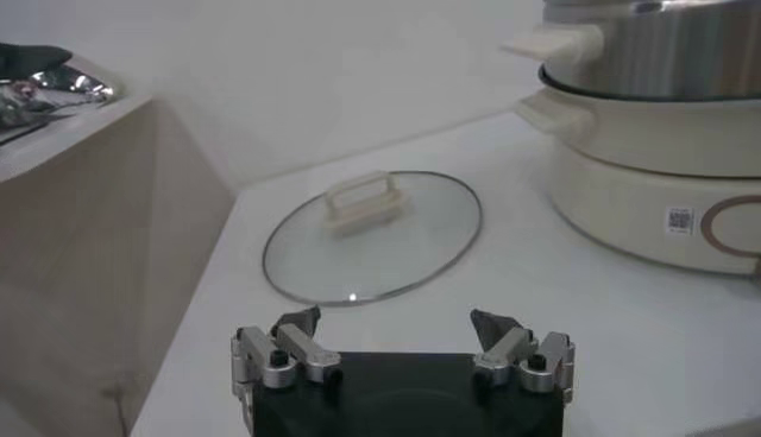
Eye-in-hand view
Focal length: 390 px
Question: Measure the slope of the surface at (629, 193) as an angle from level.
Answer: 88 degrees

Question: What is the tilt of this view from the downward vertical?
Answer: 59 degrees

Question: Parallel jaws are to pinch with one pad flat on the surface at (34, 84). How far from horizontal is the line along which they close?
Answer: 3 degrees

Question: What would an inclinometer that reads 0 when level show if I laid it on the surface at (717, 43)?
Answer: 89 degrees

